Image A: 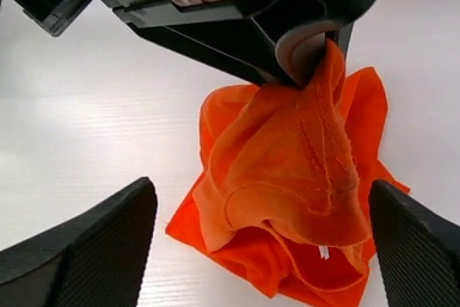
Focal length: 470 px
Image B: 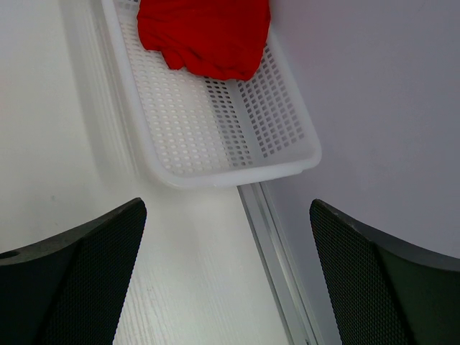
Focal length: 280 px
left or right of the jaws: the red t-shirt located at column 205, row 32 left
